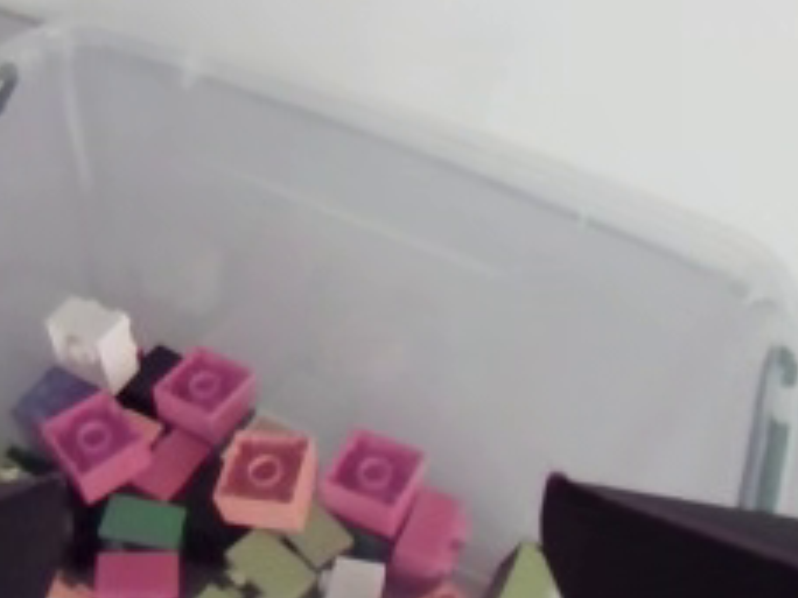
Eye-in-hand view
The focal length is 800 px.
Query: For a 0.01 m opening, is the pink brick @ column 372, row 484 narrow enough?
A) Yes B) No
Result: B)
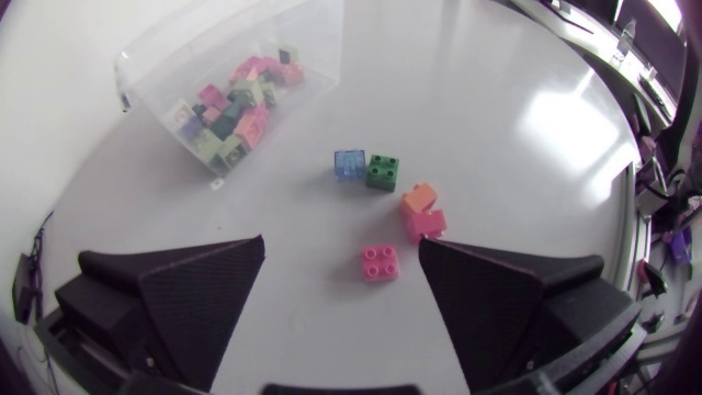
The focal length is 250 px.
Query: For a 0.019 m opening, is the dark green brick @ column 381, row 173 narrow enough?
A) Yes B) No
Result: B)
